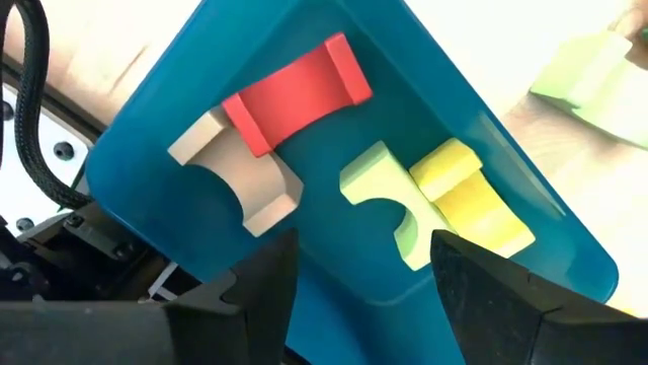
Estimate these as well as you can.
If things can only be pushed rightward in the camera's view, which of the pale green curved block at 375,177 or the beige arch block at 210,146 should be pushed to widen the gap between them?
the pale green curved block
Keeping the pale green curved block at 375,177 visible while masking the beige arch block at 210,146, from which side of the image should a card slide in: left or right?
left
